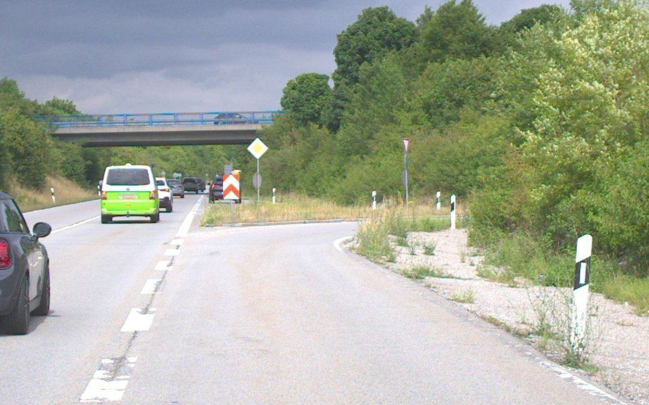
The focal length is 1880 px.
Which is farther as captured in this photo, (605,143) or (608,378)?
(605,143)

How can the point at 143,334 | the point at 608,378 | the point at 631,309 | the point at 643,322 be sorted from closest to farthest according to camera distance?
the point at 608,378, the point at 143,334, the point at 643,322, the point at 631,309

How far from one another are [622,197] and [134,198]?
34.4 m

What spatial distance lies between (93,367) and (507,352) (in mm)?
3560

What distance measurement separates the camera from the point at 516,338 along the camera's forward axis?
17.0 meters

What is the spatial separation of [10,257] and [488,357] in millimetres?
4479

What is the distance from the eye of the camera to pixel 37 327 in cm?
1803

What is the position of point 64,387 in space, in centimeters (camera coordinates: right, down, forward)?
(-181, 128, 1303)

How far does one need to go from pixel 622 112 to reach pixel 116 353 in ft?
64.1

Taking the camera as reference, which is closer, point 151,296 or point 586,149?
point 151,296

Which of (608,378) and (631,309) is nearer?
(608,378)

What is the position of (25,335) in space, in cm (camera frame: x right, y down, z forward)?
(-272, 120, 1702)

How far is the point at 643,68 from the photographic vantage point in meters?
33.1

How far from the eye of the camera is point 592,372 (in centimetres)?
1428

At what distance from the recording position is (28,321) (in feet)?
55.2

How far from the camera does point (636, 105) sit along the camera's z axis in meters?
32.1

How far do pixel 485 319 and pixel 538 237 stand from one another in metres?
19.2

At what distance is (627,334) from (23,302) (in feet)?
21.6

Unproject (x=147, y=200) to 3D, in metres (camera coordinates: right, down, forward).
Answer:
(-5.79, -0.07, 61.59)

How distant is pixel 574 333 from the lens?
18.9 m

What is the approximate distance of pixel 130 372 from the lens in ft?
46.3

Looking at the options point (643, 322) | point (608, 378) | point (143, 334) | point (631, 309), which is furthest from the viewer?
point (631, 309)

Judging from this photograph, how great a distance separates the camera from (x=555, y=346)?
16.8 meters
